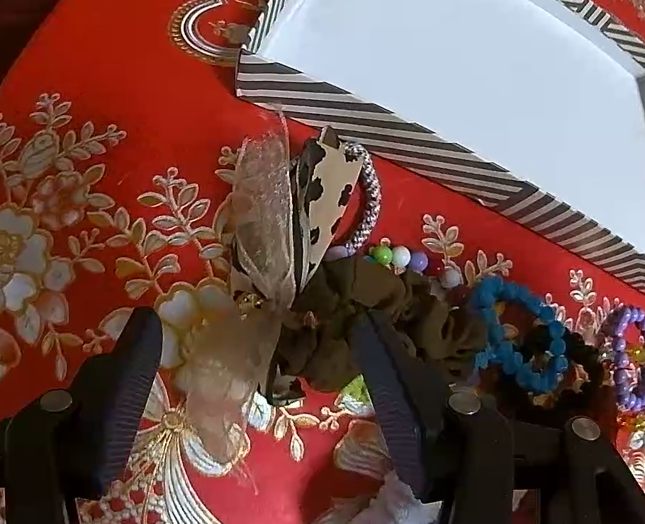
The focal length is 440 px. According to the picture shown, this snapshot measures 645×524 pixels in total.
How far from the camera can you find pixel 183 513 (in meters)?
0.152

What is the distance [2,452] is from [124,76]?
7.56 inches

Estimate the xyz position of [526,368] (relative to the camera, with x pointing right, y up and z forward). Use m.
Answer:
(0.098, -0.052, 0.188)

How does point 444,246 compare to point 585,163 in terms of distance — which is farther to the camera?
point 585,163

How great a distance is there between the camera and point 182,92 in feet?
0.651

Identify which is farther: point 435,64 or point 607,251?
point 435,64

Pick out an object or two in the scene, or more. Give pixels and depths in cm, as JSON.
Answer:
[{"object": "sheer bow", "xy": [256, 248], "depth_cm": 14.1}]

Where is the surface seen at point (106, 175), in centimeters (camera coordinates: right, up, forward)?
(-9.8, 3.8, 17.8)

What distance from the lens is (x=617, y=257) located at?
0.699ft

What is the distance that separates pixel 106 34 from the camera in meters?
0.197

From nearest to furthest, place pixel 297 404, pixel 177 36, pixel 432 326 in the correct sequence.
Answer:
pixel 432 326 < pixel 297 404 < pixel 177 36

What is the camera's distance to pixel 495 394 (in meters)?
0.193

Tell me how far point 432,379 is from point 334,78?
0.179m

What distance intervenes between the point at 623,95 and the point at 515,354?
276 millimetres

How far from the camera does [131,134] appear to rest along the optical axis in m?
0.186

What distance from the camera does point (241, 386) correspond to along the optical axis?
16.0 centimetres

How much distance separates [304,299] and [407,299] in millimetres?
39

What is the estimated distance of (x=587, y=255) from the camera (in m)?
0.226
